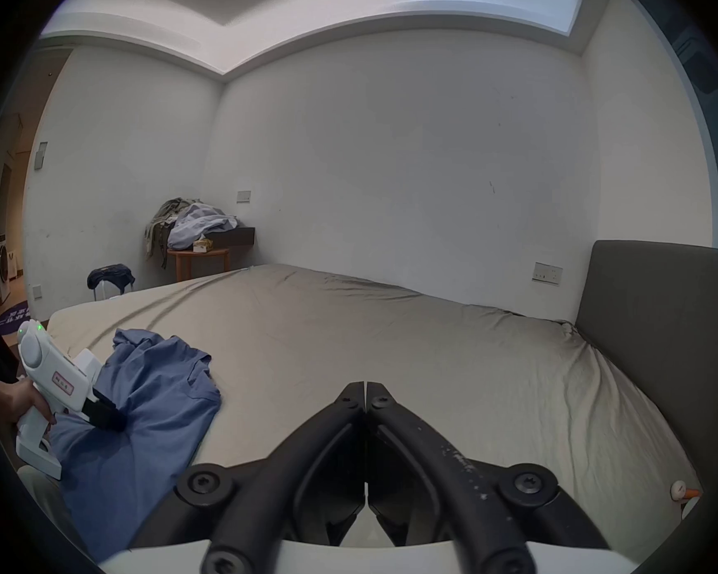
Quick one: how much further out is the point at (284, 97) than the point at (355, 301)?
about 14.1 inches
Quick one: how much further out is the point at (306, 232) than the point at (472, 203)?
about 16.8 inches
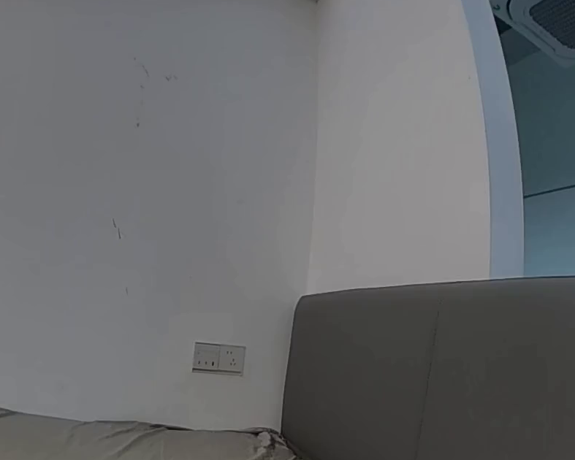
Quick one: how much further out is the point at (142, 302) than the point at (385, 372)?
about 16.7 inches
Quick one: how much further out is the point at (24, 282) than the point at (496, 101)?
about 11.5 inches
